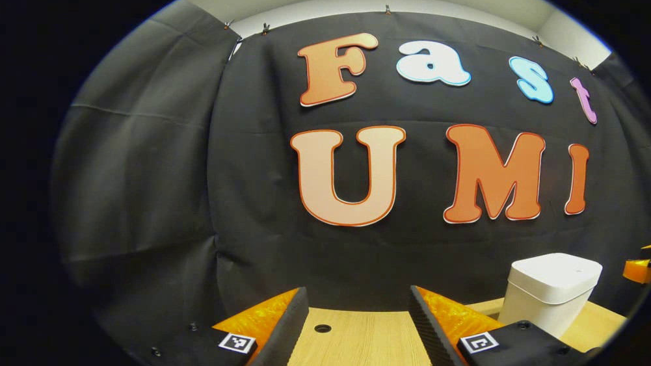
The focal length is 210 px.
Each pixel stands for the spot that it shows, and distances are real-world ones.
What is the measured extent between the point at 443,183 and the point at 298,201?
1.427 ft

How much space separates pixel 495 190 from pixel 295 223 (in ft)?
2.02

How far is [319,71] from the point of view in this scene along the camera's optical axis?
63.5 centimetres

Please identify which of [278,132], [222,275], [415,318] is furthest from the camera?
[278,132]

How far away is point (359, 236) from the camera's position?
1.883 ft

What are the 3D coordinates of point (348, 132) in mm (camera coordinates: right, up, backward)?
(63, 169, -596)

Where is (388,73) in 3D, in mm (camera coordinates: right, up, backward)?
(181, 399, -554)

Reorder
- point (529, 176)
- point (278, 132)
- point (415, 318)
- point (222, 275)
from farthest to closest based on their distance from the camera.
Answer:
1. point (278, 132)
2. point (222, 275)
3. point (529, 176)
4. point (415, 318)

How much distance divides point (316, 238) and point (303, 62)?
2.353 feet

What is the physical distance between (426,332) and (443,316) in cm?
1.4

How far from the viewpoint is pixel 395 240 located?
545mm

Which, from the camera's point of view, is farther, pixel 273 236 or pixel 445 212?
pixel 273 236

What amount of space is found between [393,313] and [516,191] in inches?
23.95

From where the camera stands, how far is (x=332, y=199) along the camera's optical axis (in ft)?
1.97

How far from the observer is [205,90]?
622mm

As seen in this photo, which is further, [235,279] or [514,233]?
[235,279]

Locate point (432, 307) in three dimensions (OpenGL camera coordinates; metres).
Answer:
(0.062, -0.086, -0.093)

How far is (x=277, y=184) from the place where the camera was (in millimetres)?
684

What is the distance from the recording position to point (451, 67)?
1.564 feet

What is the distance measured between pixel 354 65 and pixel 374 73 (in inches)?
3.25

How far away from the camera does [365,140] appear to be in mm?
575

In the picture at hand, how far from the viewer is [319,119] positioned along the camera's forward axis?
0.63 metres

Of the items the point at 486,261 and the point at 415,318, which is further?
the point at 486,261
